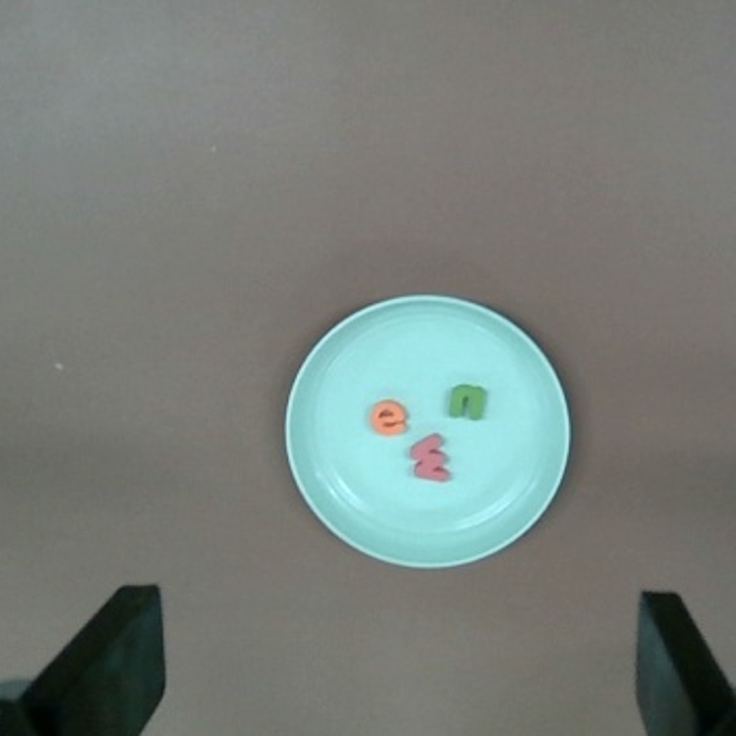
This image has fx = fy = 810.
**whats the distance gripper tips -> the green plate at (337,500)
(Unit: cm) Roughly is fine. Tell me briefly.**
Distance from the fingertips to the green plate: 44cm.

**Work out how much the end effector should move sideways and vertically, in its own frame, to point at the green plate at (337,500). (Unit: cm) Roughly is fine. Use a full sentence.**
It's 7cm left and 12cm down.

